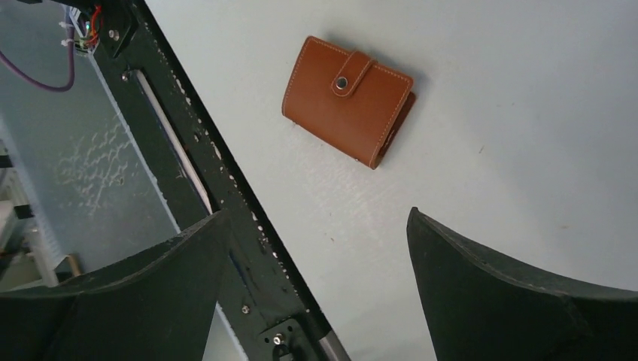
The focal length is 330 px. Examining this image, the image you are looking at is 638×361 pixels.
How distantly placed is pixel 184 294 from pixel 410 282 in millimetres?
225

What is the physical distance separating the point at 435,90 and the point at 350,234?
5.72 inches

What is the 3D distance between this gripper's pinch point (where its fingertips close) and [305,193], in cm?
17.6

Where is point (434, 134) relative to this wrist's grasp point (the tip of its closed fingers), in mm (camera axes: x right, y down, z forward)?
(91, -54, 107)

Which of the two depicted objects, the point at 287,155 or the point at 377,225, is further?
the point at 287,155

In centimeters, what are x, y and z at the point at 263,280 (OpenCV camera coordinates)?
(-6.5, 11.1, 36.2)

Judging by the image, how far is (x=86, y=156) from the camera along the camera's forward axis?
518 mm

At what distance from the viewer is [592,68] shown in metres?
0.20

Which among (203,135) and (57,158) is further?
(57,158)

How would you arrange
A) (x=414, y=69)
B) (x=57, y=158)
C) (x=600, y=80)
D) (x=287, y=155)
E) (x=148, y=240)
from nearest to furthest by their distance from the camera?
(x=600, y=80) → (x=414, y=69) → (x=287, y=155) → (x=148, y=240) → (x=57, y=158)

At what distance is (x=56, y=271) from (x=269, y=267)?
20.13 inches

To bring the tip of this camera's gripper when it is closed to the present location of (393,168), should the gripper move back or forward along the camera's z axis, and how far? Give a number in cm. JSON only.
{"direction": "forward", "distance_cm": 12.7}

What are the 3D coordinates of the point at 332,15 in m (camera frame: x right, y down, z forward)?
(0.009, -0.148, 0.288)

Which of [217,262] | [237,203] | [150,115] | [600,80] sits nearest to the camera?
[217,262]

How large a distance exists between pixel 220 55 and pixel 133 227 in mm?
289

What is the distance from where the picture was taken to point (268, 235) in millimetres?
355

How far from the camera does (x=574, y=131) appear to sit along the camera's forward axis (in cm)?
21.3

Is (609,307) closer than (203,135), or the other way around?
(609,307)

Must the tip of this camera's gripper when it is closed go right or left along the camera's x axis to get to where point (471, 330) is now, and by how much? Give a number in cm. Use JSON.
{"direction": "right", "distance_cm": 4.2}

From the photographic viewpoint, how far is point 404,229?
278 mm

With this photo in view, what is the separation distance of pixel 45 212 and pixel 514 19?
2.613ft

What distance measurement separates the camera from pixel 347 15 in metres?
0.28

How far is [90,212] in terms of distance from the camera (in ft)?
1.75

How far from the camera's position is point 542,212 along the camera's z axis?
0.23 meters

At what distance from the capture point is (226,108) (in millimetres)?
363

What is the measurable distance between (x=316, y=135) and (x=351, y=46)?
0.275ft

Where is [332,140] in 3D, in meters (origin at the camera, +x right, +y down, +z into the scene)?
(0.009, -0.035, 0.285)
